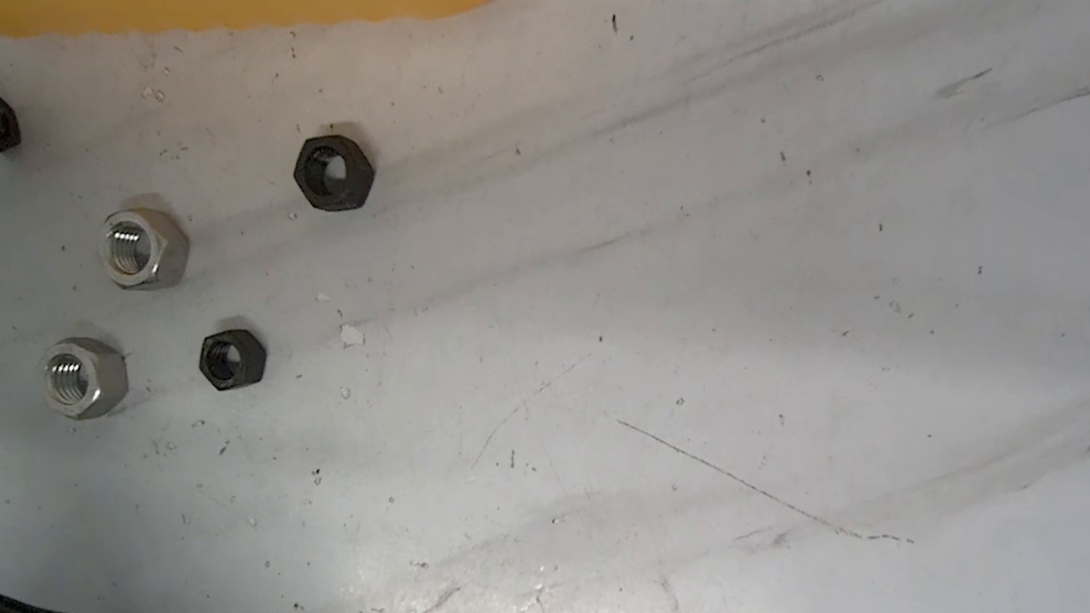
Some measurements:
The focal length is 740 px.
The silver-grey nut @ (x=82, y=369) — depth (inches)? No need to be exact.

approximately 10 in

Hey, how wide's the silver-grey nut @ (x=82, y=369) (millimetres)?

approximately 27 mm

